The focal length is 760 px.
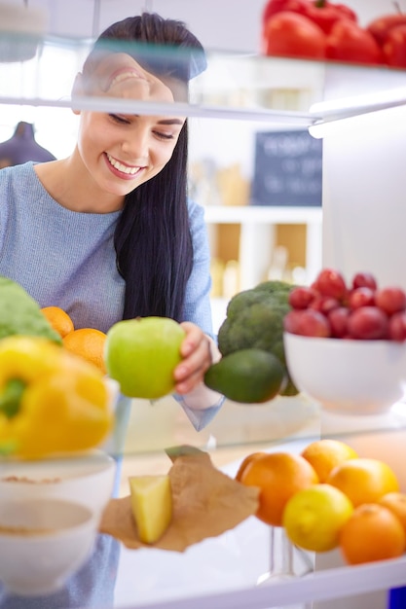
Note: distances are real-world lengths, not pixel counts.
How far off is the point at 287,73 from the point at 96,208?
64 cm

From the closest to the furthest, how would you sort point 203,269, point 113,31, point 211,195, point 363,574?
point 363,574 < point 113,31 < point 203,269 < point 211,195

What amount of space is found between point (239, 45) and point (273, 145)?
3.06 ft

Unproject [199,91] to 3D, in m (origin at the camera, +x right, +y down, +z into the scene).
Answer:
(0.00, -0.20, 0.74)

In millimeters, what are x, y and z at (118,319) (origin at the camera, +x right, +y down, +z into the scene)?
(-142, 25, 1286)

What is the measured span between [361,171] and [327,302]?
29 centimetres

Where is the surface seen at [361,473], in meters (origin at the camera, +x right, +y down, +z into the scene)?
(0.17, 0.18, 0.81)

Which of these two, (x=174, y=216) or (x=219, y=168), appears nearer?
(x=174, y=216)

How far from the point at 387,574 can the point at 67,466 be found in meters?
0.33

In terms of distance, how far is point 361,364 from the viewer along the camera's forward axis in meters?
0.74

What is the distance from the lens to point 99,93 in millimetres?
722

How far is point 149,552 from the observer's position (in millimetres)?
757

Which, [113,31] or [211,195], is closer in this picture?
[113,31]

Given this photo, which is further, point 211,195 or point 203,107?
point 211,195

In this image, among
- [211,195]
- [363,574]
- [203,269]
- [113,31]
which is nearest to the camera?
[363,574]

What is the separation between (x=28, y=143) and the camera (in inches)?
66.6

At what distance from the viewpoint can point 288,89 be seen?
2.55 feet

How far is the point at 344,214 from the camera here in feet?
3.32

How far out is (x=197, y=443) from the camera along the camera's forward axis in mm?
791

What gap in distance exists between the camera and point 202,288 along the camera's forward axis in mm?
1365

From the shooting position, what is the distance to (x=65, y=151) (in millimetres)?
3391

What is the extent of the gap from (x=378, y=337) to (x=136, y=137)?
493 millimetres

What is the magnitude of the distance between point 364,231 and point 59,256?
534 millimetres
